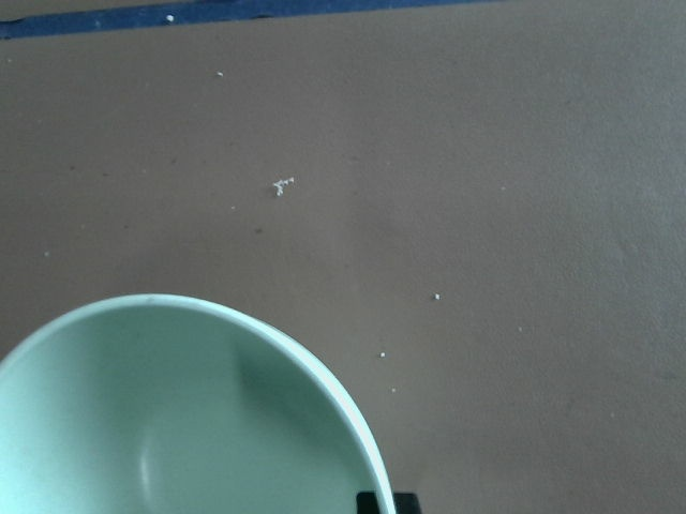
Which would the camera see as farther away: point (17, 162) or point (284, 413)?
Point (17, 162).

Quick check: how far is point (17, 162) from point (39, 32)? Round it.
6 centimetres.

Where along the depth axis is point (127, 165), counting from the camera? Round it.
21 centimetres.

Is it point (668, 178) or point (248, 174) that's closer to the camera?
Point (668, 178).

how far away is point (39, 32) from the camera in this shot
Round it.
22 centimetres.

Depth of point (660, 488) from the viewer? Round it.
16 centimetres.

